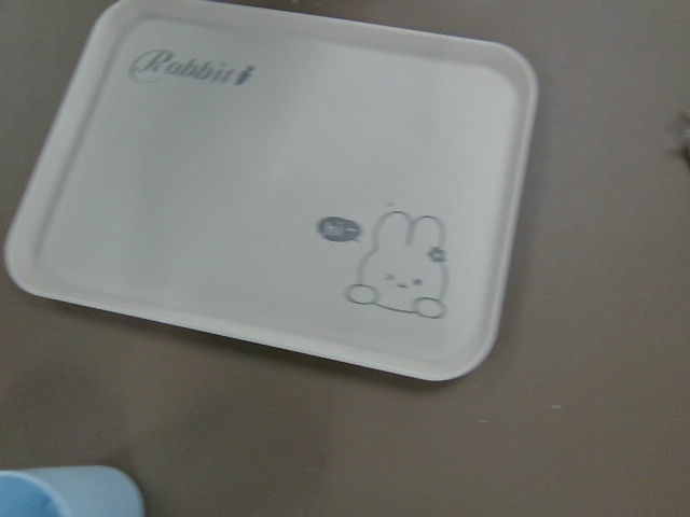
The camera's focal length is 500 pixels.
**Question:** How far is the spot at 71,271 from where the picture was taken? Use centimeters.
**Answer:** 31.9 cm

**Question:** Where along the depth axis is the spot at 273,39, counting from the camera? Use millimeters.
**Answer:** 353 mm

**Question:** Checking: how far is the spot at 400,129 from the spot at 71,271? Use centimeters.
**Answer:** 23.2 cm

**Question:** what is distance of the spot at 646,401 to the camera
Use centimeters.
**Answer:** 28.2 cm

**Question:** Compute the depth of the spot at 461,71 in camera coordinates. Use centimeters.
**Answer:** 33.7 cm

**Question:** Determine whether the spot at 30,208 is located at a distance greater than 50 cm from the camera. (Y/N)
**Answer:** N

